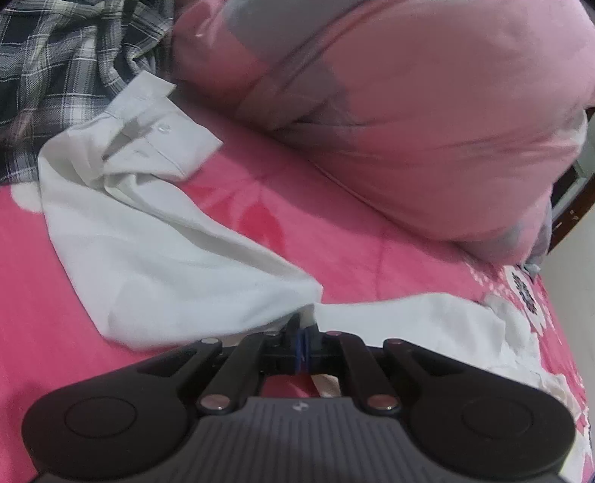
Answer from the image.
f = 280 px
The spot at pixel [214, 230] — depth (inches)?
7.1 inches
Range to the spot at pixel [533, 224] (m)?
0.327 meters
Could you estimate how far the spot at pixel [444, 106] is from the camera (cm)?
20.4 centimeters
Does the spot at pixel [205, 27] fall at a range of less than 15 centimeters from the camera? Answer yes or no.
no
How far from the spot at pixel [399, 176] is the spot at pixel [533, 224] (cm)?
27.0 centimeters
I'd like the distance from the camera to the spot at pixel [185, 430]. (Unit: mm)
45 millimeters
